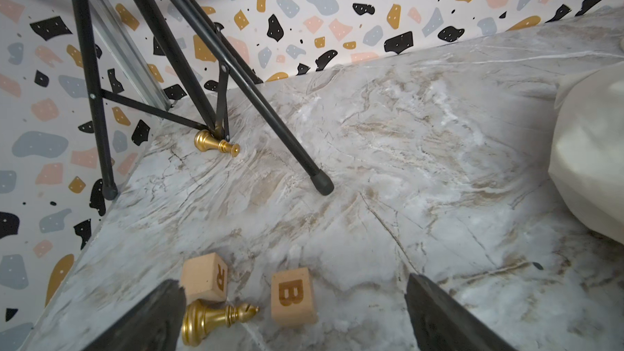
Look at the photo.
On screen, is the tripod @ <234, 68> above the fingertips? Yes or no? yes
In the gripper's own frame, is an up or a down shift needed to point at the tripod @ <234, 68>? up
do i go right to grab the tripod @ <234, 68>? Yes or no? no
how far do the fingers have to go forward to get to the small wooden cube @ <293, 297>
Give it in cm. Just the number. 4.5
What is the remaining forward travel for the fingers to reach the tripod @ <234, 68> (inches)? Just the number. 6.1
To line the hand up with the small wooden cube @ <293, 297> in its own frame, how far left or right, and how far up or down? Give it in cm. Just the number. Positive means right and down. -0.1, 7.3
